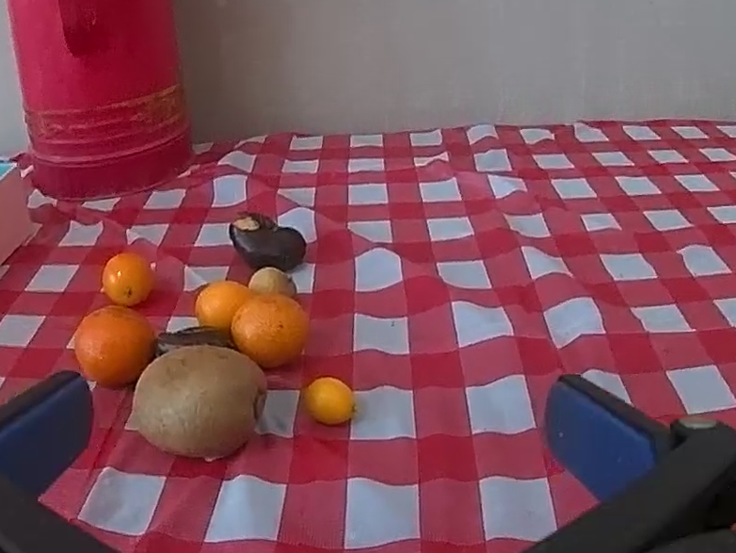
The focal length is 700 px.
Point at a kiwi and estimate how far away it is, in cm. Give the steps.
Location: (200, 397)
Edges: (135, 389), (260, 412)
Apparent size = sqrt((260 - 135)^2 + (412 - 389)^2) = 127 px
True size: about 5.5 cm
Distance = focal length * true size / apparent size = 700 * 5.5 / 127 = 30.3 cm
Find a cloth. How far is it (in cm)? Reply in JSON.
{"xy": [676, 260], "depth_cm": 41.7}
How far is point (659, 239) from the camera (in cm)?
44.5
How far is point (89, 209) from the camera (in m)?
0.548
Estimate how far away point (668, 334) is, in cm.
34.9
